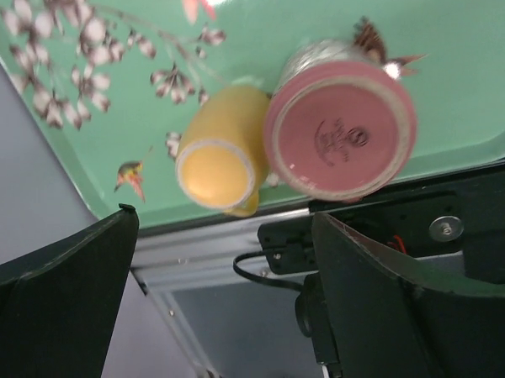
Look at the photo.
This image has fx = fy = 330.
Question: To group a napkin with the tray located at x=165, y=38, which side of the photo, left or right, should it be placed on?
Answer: left

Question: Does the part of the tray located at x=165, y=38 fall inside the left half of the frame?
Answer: yes

